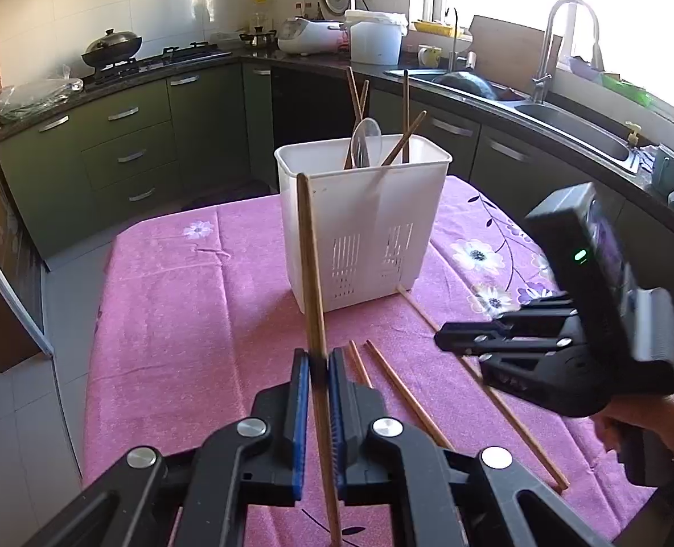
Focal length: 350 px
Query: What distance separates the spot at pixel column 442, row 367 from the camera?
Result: 30.8 cm
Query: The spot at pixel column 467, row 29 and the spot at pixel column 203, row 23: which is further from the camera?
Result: The spot at pixel column 203, row 23
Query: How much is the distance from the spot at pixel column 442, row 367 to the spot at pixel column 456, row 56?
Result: 127.5 cm
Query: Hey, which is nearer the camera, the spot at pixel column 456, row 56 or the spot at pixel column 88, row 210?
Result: The spot at pixel column 456, row 56
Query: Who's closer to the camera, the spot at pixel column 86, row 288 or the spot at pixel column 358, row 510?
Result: The spot at pixel column 358, row 510
